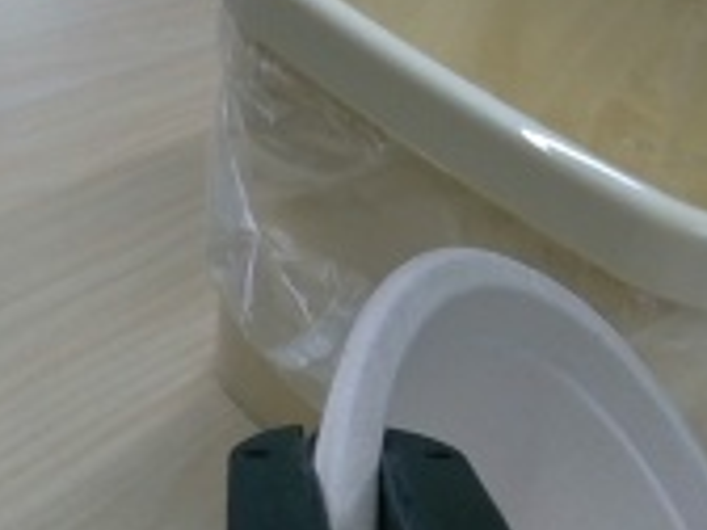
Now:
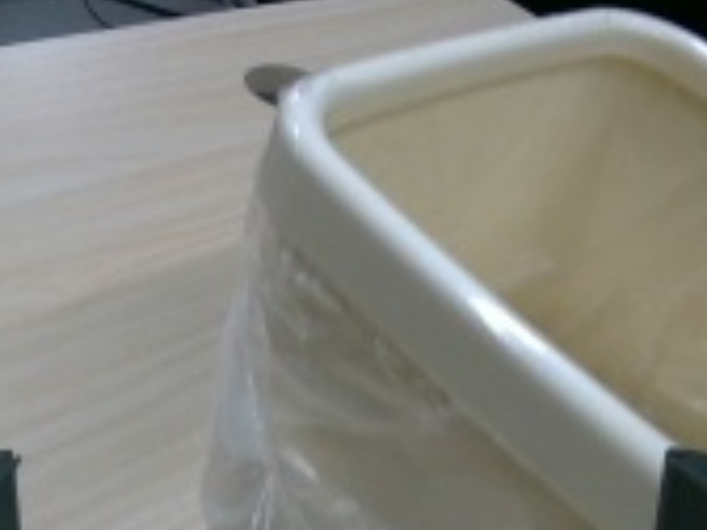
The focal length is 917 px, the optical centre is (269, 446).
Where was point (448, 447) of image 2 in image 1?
[389, 178]
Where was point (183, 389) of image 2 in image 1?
[184, 242]
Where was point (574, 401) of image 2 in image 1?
[472, 106]
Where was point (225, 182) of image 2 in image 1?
[204, 73]
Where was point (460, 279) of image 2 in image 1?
[382, 33]
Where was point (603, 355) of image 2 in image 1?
hidden
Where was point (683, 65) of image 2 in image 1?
out of view
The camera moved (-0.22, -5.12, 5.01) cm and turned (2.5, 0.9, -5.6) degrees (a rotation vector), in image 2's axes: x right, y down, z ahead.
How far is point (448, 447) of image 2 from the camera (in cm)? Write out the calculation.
Same point in image 1: (389, 178)
Lens distortion: small
With the camera's turn undone = (389, 178) rotated by (-2.5, -0.9, 5.6) degrees = (396, 233)
Disparity in y = 233 - 447 = -214 px
Pixels from centre = 233 - 446 = -213 px
Depth = (focal length * move down - pixels from centre * move ahead) / disparity = (917 * (-5.12) - (-213) * 5.01) / (-214) = (-4695.04 - (-1067.13)) / (-214) = -3627.91 / (-214) = 17.0 cm
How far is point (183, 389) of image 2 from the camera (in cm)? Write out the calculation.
Same point in image 1: (184, 242)
Lens distortion: small
With the camera's turn undone = (184, 242) rotated by (-2.5, -0.9, 5.6) degrees = (189, 275)
Disparity in y = 275 - 389 = -114 px
Pixels from centre = 275 - 446 = -171 px
Depth = (focal length * move down - pixels from centre * move ahead) / disparity = (917 * (-5.12) - (-171) * 5.01) / (-114) = (-4695.04 - (-856.71)) / (-114) = -3838.33 / (-114) = 33.7 cm
